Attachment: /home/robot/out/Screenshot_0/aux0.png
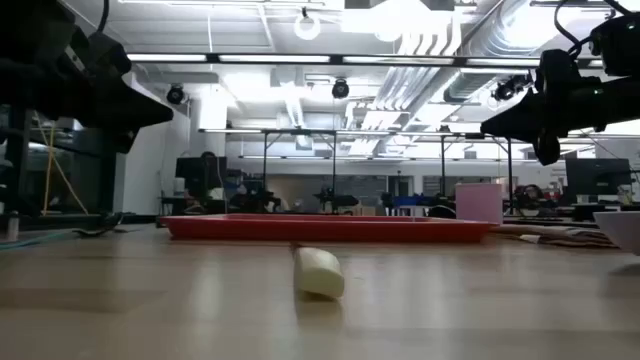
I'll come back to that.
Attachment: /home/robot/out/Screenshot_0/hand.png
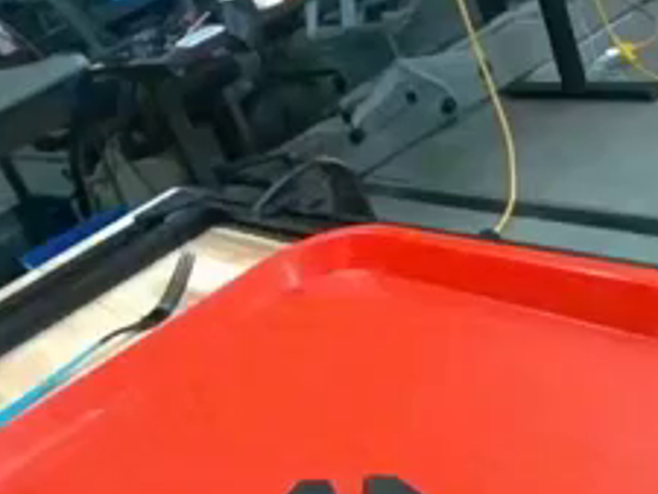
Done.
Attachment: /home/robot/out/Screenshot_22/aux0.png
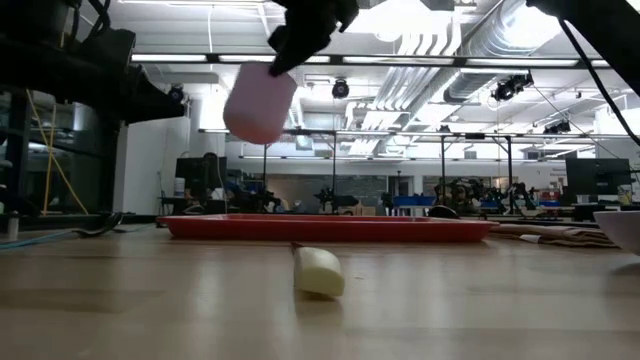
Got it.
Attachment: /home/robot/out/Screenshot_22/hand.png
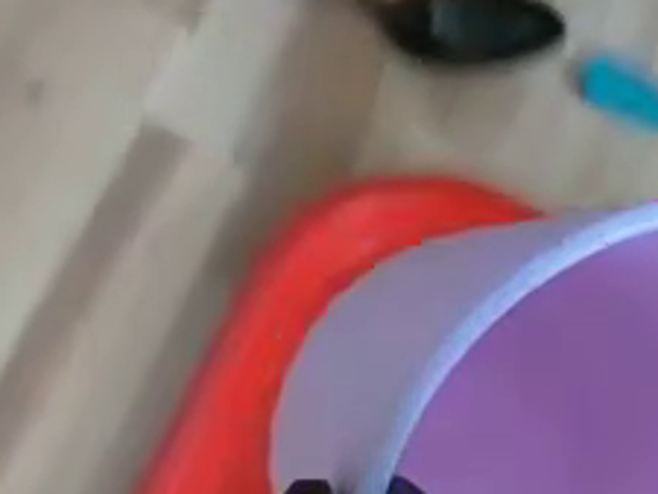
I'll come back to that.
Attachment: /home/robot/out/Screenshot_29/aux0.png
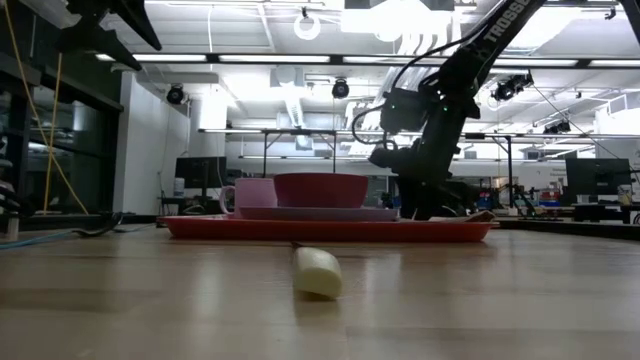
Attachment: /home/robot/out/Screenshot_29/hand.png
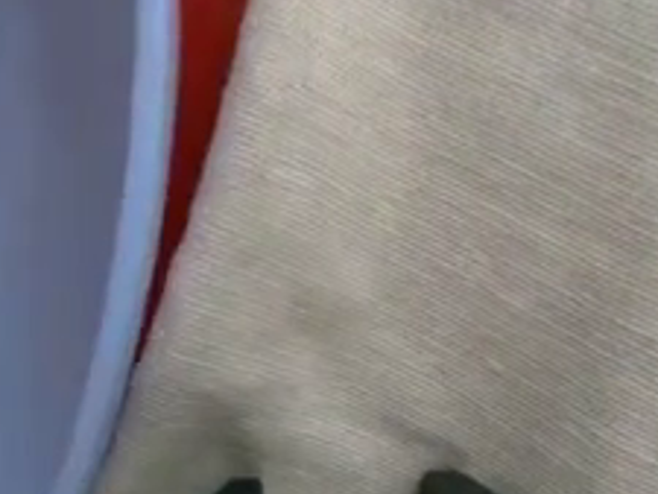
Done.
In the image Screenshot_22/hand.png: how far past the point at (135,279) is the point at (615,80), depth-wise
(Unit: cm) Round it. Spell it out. Six centimetres.
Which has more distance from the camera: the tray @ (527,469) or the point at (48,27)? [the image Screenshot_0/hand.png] The point at (48,27).
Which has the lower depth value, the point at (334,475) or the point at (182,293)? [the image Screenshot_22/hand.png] The point at (334,475).
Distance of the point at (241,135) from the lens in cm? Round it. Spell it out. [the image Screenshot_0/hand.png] Three hundred eighty-seven centimetres.
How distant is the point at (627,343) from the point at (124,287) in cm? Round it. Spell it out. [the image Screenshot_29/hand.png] Six centimetres.
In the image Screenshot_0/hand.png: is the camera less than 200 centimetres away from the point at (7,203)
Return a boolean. False
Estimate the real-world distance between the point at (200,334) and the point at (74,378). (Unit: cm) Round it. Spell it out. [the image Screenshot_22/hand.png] Five centimetres.
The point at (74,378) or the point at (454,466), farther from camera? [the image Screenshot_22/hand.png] The point at (74,378).
